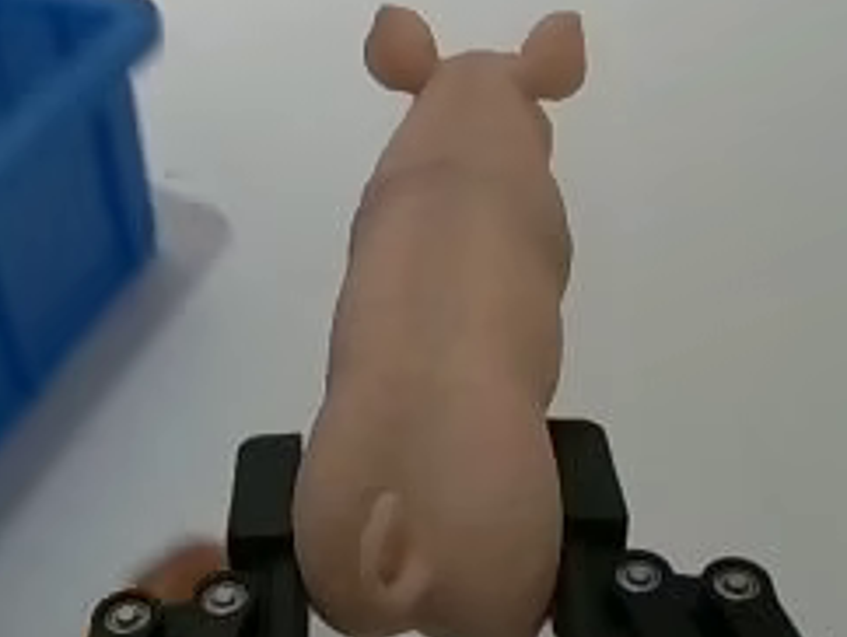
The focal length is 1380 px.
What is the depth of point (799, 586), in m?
0.28
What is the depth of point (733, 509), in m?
0.29
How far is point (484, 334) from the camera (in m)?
0.16
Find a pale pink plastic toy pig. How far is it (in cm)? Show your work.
Pixel: (456, 281)
Opposite edges: (331, 363), (558, 375)
Size in pixels = √((558 − 331)² + (375 − 363)²) = 227 px
True size ≈ 2.7 cm
Depth = focal length × true size ÷ size in pixels = 1380 × 2.7 ÷ 227 = 16.4 cm
